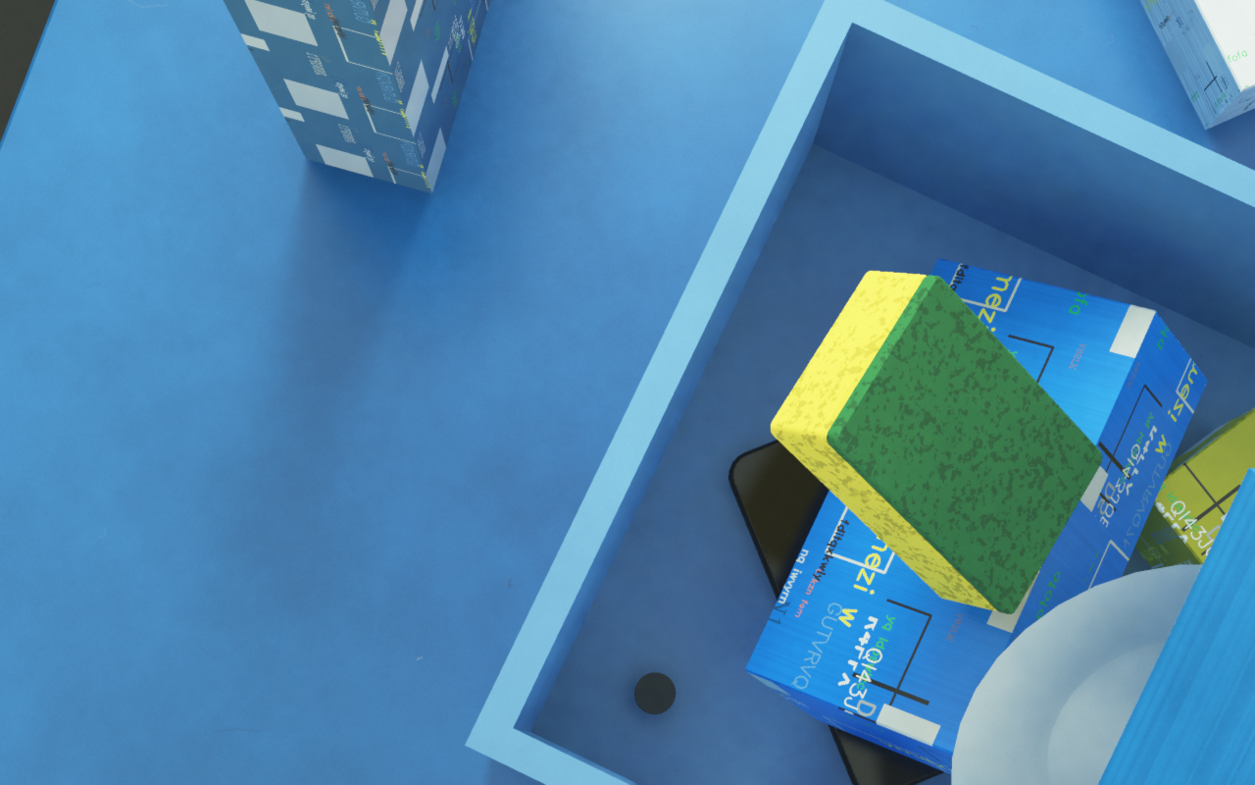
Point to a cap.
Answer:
(655,693)

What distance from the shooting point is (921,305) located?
30.37 inches

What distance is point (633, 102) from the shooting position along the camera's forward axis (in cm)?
99.4

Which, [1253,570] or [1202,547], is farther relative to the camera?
[1202,547]

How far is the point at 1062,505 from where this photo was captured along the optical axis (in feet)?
2.683

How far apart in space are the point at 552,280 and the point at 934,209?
0.166m

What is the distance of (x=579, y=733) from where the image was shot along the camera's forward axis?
950mm

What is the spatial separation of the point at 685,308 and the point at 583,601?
5.16 inches

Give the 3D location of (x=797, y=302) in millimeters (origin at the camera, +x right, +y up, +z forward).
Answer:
(72, 38, 978)

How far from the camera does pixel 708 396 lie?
0.972 meters

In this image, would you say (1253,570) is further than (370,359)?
No

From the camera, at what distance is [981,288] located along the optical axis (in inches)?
35.35

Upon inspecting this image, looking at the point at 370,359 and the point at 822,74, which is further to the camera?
the point at 370,359

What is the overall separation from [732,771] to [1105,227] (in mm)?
267

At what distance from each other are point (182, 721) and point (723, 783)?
0.734 ft

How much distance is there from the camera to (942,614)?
0.847 m

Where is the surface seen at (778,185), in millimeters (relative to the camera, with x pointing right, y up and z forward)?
(56, 77, 858)

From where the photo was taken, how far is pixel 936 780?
0.948 m
